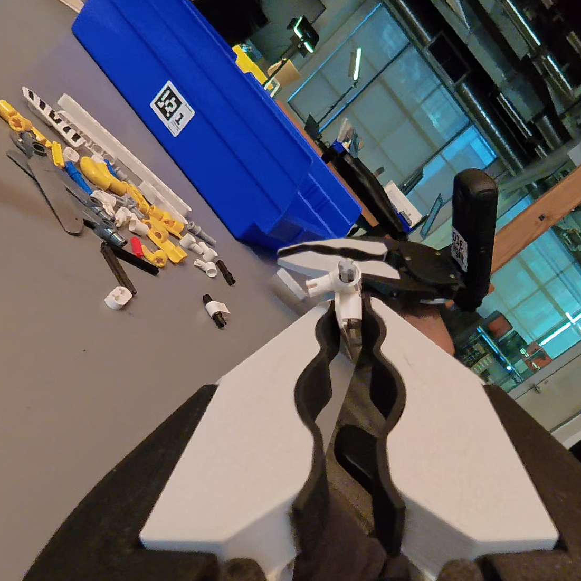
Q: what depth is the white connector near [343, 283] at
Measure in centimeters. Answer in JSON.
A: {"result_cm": 12}
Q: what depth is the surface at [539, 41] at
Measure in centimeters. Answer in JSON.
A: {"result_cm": 374}
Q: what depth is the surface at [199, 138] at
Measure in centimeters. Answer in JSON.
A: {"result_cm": 43}
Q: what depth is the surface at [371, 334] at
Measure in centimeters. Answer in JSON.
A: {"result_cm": 12}
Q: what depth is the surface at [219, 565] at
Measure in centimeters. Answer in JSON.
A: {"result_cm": 6}
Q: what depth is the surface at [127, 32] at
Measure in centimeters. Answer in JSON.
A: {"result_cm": 46}
